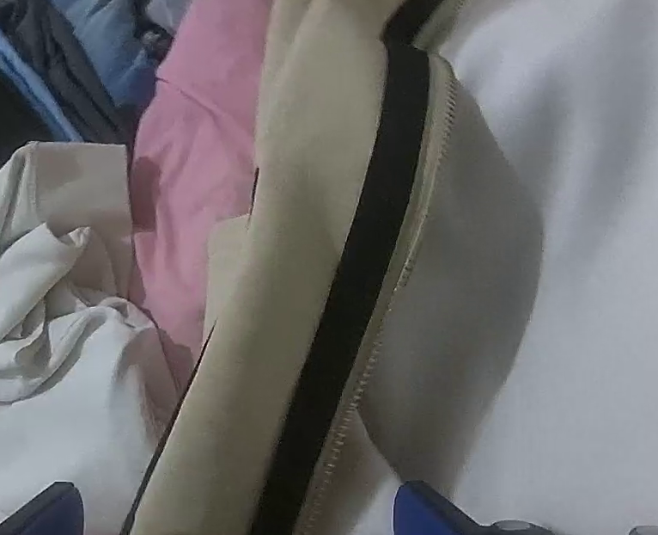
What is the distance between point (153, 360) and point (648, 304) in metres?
0.266

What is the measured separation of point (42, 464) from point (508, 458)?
28.7 cm

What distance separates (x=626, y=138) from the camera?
0.585 ft

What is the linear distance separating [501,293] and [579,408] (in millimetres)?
44

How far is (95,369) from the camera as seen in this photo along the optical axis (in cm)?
34.3

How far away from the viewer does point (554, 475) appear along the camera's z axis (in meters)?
0.169

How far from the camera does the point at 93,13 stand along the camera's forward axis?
1.473 feet

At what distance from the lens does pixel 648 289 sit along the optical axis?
164 mm

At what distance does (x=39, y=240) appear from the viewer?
1.185 feet

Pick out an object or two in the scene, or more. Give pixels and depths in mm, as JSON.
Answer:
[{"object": "crumpled white garment", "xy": [6, 335], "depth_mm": 375}]

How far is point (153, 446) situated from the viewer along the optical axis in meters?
0.325

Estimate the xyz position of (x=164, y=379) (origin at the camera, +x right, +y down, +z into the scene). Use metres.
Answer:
(-0.092, 0.063, 0.348)

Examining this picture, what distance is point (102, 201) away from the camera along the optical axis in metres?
0.379

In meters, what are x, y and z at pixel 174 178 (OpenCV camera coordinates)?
(-0.096, -0.057, 0.393)

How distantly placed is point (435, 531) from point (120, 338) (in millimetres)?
271

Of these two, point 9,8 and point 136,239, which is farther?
point 9,8

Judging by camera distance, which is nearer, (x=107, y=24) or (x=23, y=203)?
(x=23, y=203)

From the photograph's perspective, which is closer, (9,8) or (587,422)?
(587,422)
